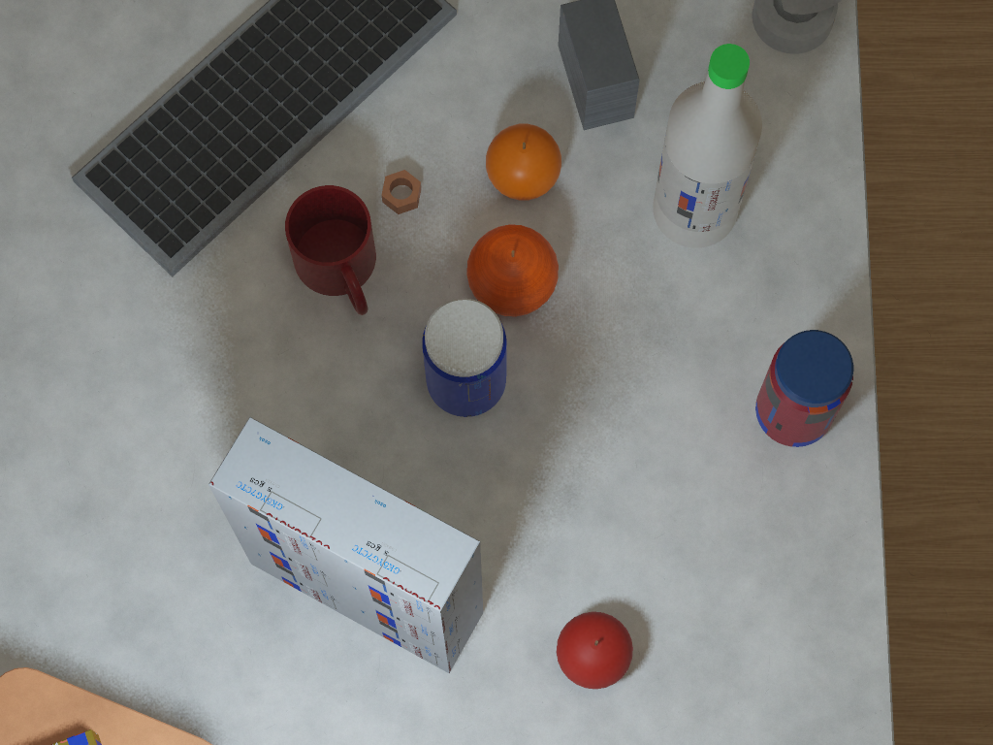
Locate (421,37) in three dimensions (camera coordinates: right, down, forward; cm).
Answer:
(-6.8, -30.5, 193.5)

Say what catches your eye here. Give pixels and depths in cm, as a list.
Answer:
- keyboard [250,116]: 190.9 cm

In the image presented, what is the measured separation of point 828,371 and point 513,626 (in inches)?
13.40

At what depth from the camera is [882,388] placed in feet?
9.029

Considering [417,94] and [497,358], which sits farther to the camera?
[417,94]

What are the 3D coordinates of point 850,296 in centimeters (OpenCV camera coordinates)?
(31.3, -6.7, 187.5)

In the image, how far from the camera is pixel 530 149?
6.070ft

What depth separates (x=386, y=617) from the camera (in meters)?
1.674

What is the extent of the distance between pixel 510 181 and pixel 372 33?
0.204 meters

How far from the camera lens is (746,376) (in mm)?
1854

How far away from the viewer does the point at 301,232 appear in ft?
6.158

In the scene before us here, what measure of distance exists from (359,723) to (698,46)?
68.6 cm

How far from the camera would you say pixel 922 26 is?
9.529 feet

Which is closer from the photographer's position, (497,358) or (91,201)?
(497,358)

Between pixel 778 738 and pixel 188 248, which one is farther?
pixel 188 248

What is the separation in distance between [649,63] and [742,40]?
0.292 ft

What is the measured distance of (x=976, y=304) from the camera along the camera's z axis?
278.6 cm

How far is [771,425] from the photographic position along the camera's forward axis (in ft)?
5.914
